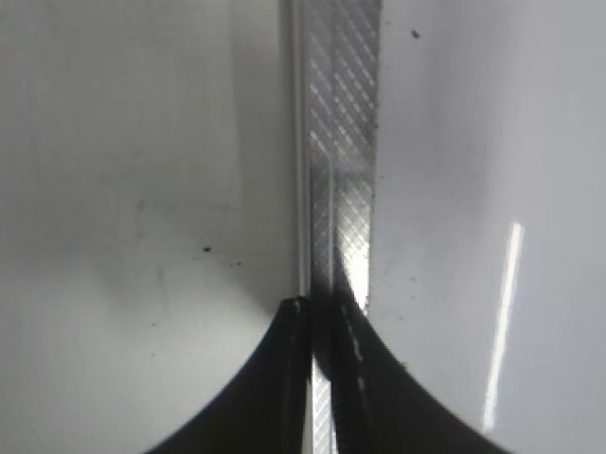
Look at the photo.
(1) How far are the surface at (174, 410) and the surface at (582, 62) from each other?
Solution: Around 14.0 centimetres.
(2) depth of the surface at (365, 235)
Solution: Around 11.7 centimetres.
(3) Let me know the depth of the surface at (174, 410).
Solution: Around 13.0 centimetres.
